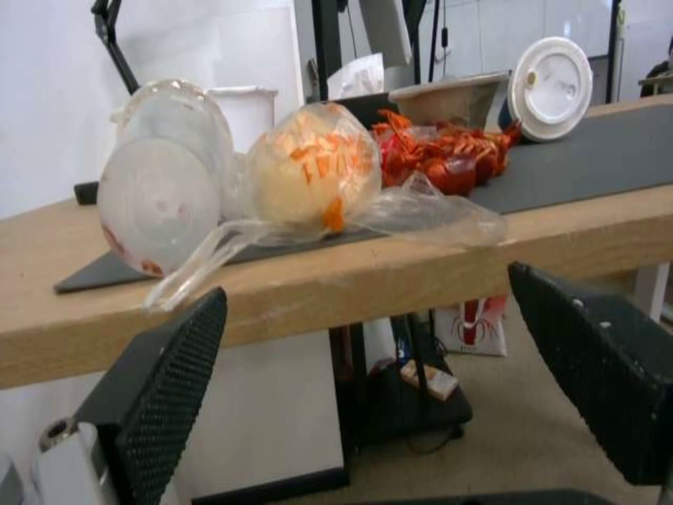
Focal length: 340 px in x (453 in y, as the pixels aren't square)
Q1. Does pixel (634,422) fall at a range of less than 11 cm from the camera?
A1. yep

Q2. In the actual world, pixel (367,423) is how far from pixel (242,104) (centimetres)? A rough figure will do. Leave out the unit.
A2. 87

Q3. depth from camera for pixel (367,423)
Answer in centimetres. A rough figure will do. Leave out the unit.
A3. 108

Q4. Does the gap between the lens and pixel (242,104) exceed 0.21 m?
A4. yep

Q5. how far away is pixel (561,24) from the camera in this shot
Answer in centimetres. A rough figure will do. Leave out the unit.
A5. 246

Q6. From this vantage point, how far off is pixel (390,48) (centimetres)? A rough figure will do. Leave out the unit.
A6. 130

